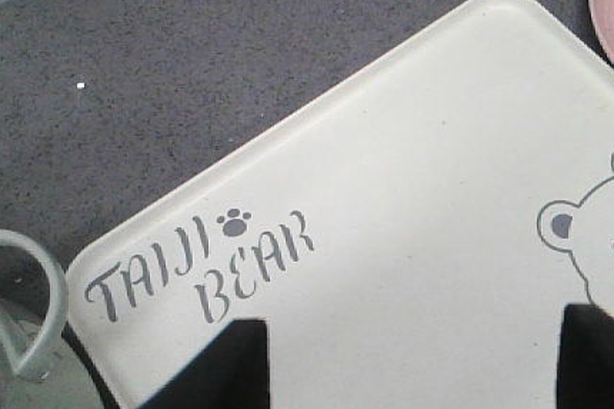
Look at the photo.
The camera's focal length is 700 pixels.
Say how far the tool tip is from the tray near x=411, y=230.
Around 32.9 centimeters
